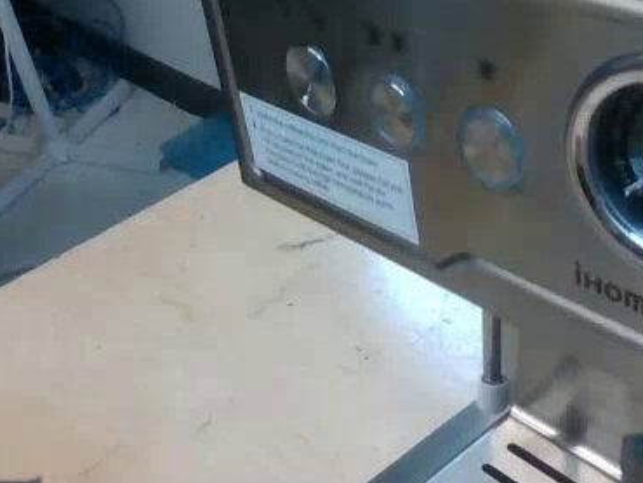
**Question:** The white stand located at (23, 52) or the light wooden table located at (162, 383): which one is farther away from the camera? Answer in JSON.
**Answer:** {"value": "white stand"}

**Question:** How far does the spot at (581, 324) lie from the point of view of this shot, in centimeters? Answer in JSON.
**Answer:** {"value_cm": 23}

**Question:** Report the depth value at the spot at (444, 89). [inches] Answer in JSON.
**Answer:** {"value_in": 9}

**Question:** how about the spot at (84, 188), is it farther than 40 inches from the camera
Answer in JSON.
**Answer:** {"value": true}

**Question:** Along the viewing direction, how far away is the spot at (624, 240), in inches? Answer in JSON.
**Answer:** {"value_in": 8}

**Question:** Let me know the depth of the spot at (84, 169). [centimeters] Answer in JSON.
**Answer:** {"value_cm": 225}

